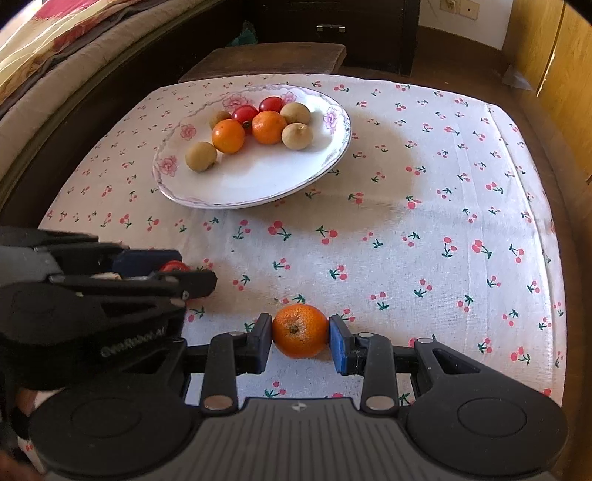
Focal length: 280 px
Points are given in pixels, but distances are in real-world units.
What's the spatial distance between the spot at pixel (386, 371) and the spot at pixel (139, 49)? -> 659 mm.
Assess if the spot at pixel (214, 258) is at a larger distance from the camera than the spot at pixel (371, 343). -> Yes.
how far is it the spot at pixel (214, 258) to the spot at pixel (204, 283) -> 45 mm.
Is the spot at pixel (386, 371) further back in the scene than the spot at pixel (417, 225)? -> No.
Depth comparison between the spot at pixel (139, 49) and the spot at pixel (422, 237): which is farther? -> The spot at pixel (139, 49).
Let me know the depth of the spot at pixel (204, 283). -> 167 mm.
